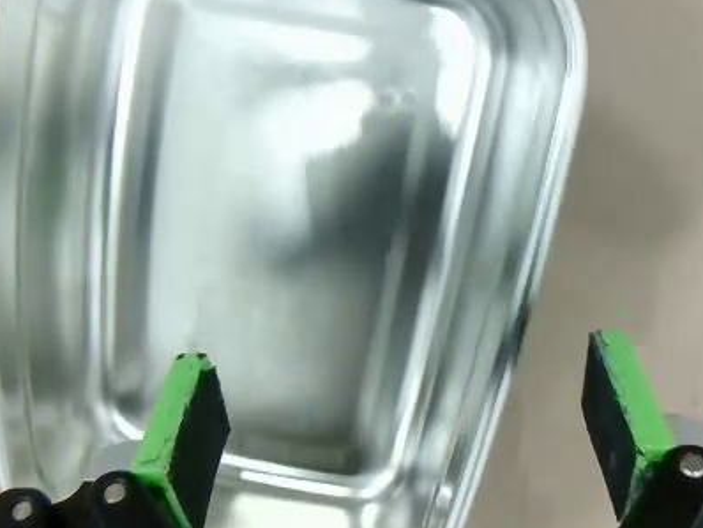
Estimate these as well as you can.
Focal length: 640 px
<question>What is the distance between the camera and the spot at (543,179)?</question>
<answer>Roughly 17.6 centimetres from the viewpoint.</answer>
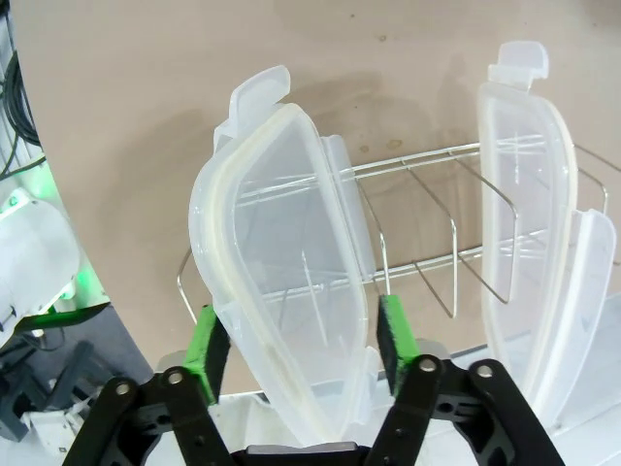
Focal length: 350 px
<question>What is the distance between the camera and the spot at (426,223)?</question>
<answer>Roughly 27.0 centimetres from the viewpoint.</answer>
